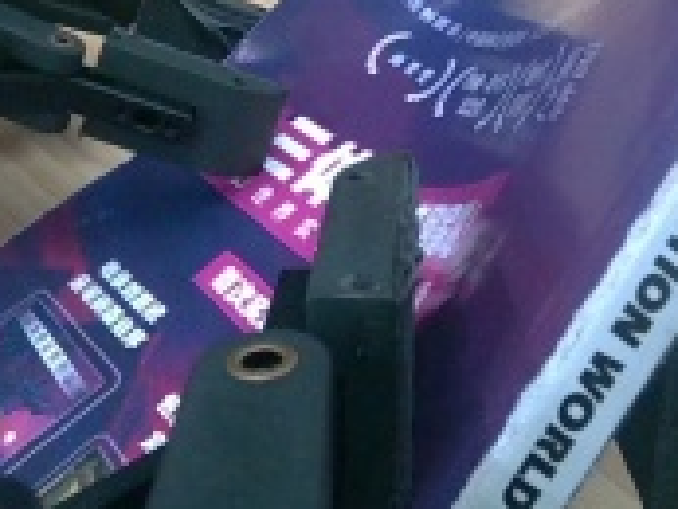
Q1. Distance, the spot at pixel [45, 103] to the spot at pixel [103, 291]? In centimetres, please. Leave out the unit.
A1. 4.7

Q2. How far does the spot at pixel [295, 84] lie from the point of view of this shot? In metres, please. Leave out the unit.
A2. 0.213

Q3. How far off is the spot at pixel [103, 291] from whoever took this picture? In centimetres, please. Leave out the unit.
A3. 20.2

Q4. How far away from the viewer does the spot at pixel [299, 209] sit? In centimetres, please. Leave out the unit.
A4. 19.1

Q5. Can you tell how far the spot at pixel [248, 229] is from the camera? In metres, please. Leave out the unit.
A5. 0.195

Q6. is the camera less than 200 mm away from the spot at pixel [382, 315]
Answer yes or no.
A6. Yes.

